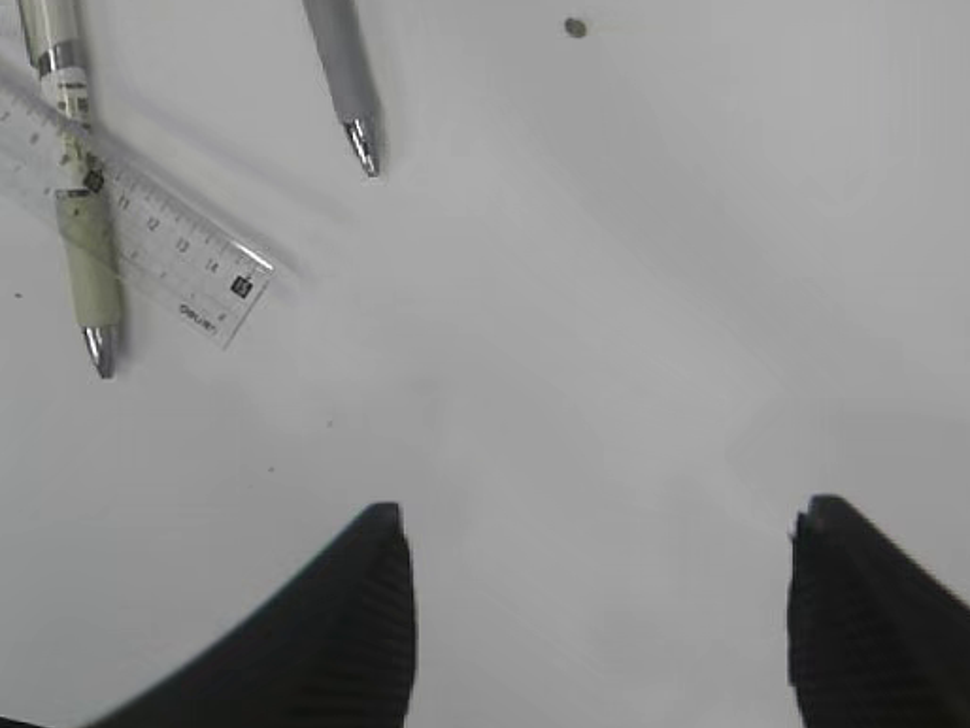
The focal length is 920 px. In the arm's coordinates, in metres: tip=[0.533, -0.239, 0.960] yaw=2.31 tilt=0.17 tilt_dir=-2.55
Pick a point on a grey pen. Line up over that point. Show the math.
Grey pen: pixel (342, 19)
Where the gripper would land: (574, 274)
Error right in the picture ≈ -0.064 m
Error up in the picture ≈ 0.073 m
Picture right, in the arm's axes = (cos(yaw), sin(yaw)) = (cos(2.31), sin(2.31)) = (-0.674, 0.739)
Picture up, in the arm's axes = (-sin(yaw), cos(yaw)) = (-0.739, -0.674)
Move = error right * picture right + error up * picture up = -0.064 * (-0.674, 0.739) + 0.073 * (-0.739, -0.674) = (-0.011, -0.096) m
Target = tip + move = (0.533, -0.239) + (-0.011, -0.096) = (0.522, -0.335) m
Distance to move = sqrt((-0.011)^2 + (-0.096)^2) = 0.097 m
Lined up to begin with (within 0.02 m)? 0.097 >= 0.02, so no
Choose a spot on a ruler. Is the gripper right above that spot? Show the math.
Ruler: pixel (182, 259)
Where the gripper would land: (574, 274)
Error right in the picture ≈ -0.110 m
Error up in the picture ≈ 0.008 m
Picture right, in the arm's axes = (cos(yaw), sin(yaw)) = (cos(2.31), sin(2.31)) = (-0.674, 0.739)
Picture up, in the arm's axes = (-sin(yaw), cos(yaw)) = (-0.739, -0.674)
Move = error right * picture right + error up * picture up = -0.110 * (-0.674, 0.739) + 0.008 * (-0.739, -0.674) = (0.068, -0.087) m
Target = tip + move = (0.533, -0.239) + (0.068, -0.087) = (0.601, -0.326) m
Distance to move = sqrt(0.068^2 + (-0.087)^2) = 0.110 m
Lined up (within 0.02 m)? 0.110 >= 0.02, so no
